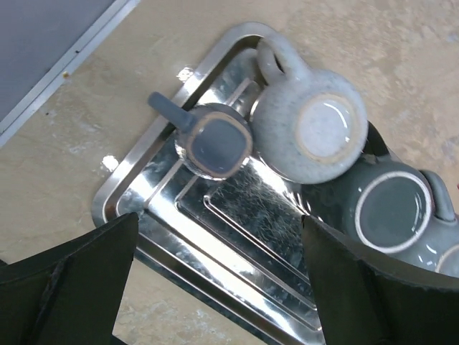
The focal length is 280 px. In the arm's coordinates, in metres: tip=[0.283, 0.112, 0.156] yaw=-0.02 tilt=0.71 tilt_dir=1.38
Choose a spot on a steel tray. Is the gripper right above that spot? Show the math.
Steel tray: pixel (224, 238)
Where the gripper would land: (204, 178)
Gap right in the picture ≈ 0.020 m
Gap up in the picture ≈ -0.068 m
Picture right, in the arm's axes = (cos(yaw), sin(yaw)) = (cos(-0.02), sin(-0.02)) = (1.000, -0.020)
Picture up, in the arm's axes = (-sin(yaw), cos(yaw)) = (0.020, 1.000)
Move = gap right * picture right + gap up * picture up = 0.020 * (1.000, -0.020) + (-0.068) * (0.020, 1.000) = (0.019, -0.068) m
Target = tip + move = (0.283, 0.112) + (0.019, -0.068) = (0.302, 0.044) m
Distance to move = sqrt(0.019^2 + (-0.068)^2) = 0.071 m
Lined up (within 0.02 m)? 0.071 >= 0.02, so no
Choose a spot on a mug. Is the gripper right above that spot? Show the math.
Mug: pixel (310, 122)
Where the gripper would land: (204, 178)
Gap right in the picture ≈ 0.073 m
Gap up in the picture ≈ 0.054 m
Picture right, in the arm's axes = (cos(yaw), sin(yaw)) = (cos(-0.02), sin(-0.02)) = (1.000, -0.020)
Picture up, in the arm's axes = (-sin(yaw), cos(yaw)) = (0.020, 1.000)
Move = gap right * picture right + gap up * picture up = 0.073 * (1.000, -0.020) + 0.054 * (0.020, 1.000) = (0.074, 0.053) m
Target = tip + move = (0.283, 0.112) + (0.074, 0.053) = (0.357, 0.165) m
Distance to move = sqrt(0.074^2 + 0.053^2) = 0.091 m
Lined up (within 0.02 m)? 0.091 >= 0.02, so no
